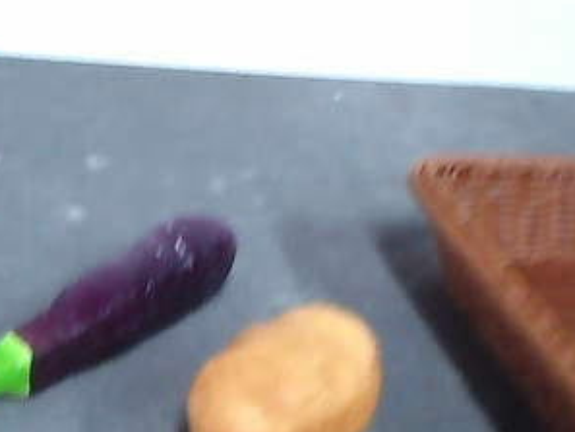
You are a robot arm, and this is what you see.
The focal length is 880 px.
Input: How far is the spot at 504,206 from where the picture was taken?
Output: 51.7 cm
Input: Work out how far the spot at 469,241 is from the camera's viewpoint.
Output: 42.8 cm
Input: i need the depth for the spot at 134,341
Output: 41.6 cm
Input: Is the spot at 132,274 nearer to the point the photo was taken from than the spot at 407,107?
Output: yes
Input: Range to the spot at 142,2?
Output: 73.2 cm
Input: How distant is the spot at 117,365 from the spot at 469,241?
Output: 17.8 cm
